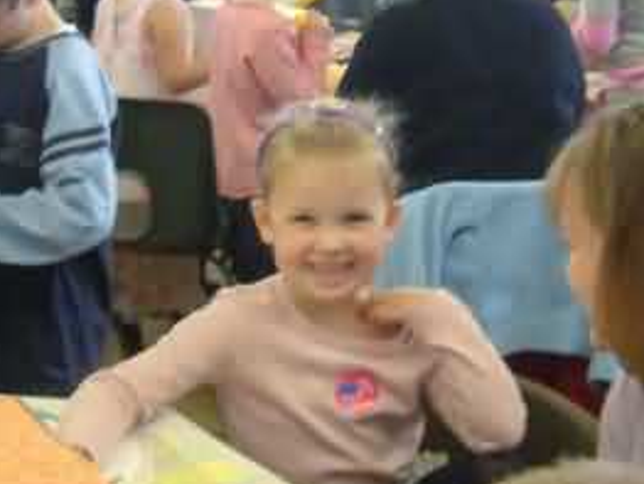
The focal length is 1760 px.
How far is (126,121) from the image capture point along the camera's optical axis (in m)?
4.01

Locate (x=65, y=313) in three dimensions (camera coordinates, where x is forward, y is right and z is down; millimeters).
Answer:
(2930, -426, 118)

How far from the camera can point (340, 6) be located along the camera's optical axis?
6403 millimetres

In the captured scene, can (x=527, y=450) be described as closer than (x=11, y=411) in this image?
No

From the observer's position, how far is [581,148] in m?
1.71

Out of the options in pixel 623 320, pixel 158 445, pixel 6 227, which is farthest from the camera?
pixel 6 227

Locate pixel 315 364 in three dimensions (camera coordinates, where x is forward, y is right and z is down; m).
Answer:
(2.24, -0.01, 0.16)

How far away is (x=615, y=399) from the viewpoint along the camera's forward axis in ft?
6.16

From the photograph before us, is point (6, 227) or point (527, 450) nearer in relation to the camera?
point (527, 450)

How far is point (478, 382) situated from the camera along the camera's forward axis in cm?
218

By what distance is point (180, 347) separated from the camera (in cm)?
221

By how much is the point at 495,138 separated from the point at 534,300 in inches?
27.4

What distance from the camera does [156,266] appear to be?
14.0 feet

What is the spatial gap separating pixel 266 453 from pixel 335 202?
0.34 metres

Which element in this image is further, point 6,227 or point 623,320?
point 6,227

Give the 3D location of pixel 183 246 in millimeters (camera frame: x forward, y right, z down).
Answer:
(4101, -323, 12)

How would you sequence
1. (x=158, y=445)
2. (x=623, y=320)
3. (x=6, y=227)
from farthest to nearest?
(x=6, y=227)
(x=158, y=445)
(x=623, y=320)

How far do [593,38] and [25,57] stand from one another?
2274 mm

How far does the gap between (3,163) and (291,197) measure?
75 cm

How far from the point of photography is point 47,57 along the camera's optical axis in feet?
9.26

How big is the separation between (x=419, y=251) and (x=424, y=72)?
2.44 ft

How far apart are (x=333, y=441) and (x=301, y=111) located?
1.47 ft

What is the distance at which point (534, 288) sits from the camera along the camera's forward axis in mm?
2782
